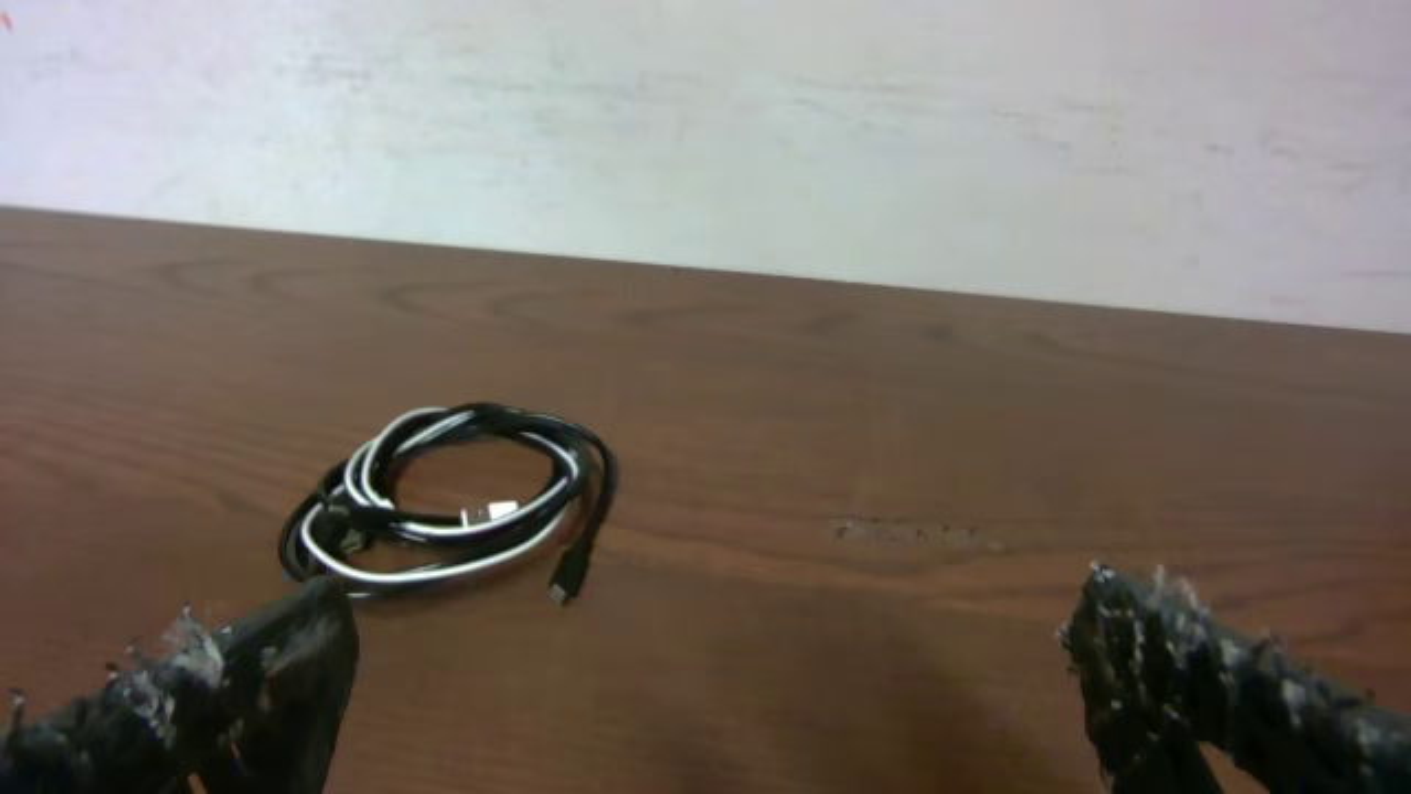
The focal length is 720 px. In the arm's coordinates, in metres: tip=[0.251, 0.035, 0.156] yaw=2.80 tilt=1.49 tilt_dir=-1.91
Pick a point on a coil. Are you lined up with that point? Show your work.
Coil: at (453, 501)
Spot straight below the gripper: below the image
Error right in the image: about -0.123 m
Error up in the image: about 0.217 m
Image right, in the arm's axes = (cos(yaw), sin(yaw)) = (cos(2.80), sin(2.80)) = (-0.942, 0.335)
Image up, in the arm's axes = (-sin(yaw), cos(yaw)) = (-0.335, -0.942)
Move = error right * image right + error up * image up = -0.123 * (-0.942, 0.335) + 0.217 * (-0.335, -0.942) = (0.043, -0.246) m
Goal = tip + move = (0.251, 0.035) + (0.043, -0.246) = (0.294, -0.211) m
Distance to move = sqrt(0.043^2 + (-0.246)^2) = 0.250 m
Lined up (within 0.02 m)? 0.250 >= 0.02, so no
